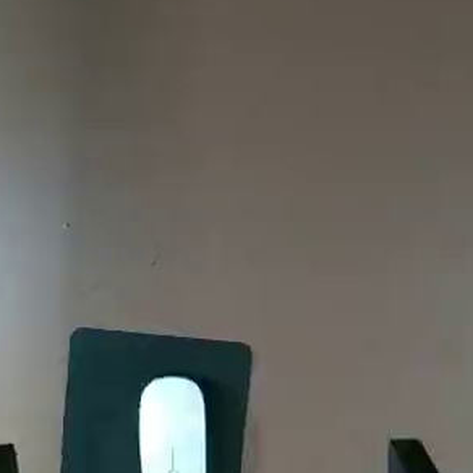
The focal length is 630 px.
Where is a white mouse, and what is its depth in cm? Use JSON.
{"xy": [170, 399], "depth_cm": 53.0}
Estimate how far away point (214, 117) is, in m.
0.548
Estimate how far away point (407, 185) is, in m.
0.549
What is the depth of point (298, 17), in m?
0.541
